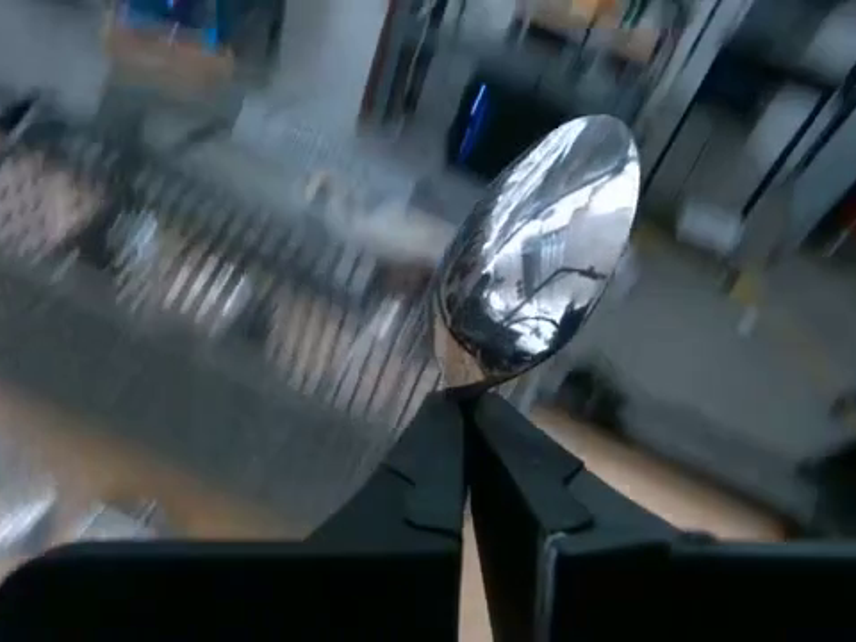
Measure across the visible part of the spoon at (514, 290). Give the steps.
Actual span ≈ 5.4 cm
Edge pixels: (454, 395), (613, 118)
Apparent span = √((613 − 454)² + (395 − 118)²) = 319 px
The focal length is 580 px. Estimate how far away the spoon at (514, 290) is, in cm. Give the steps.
Distance = focal length × actual span ÷ apparent span = 580 × 5.4 ÷ 319 = 9.8 cm
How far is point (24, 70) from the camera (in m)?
2.519
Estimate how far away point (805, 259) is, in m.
3.329
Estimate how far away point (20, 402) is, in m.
0.369
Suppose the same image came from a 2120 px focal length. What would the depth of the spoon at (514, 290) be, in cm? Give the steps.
Distance = focal length × actual span ÷ apparent span = 2120 × 5.4 ÷ 319 = 35.9 cm
